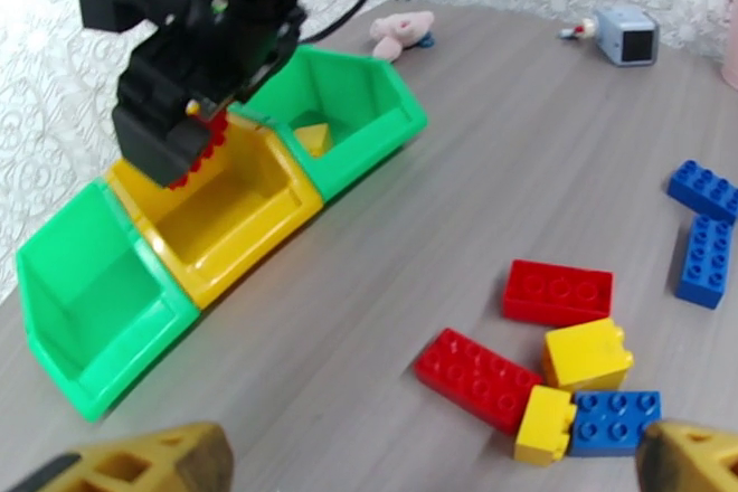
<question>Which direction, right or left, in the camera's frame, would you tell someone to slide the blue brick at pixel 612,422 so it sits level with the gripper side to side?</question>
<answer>Left.</answer>
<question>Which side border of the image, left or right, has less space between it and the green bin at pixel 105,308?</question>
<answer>Left.</answer>
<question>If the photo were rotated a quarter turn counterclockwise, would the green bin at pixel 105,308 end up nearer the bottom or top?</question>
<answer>Bottom.</answer>
